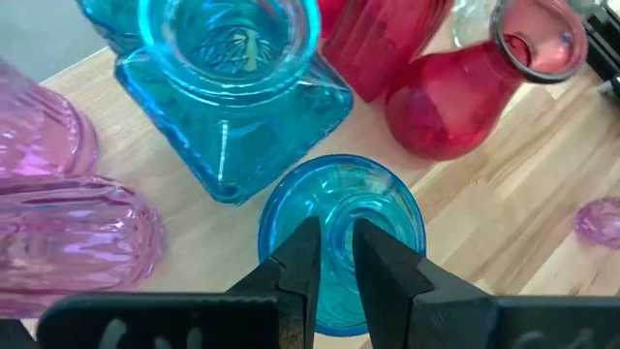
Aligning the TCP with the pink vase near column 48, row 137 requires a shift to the left.
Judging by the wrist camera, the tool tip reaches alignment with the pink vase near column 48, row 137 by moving up.
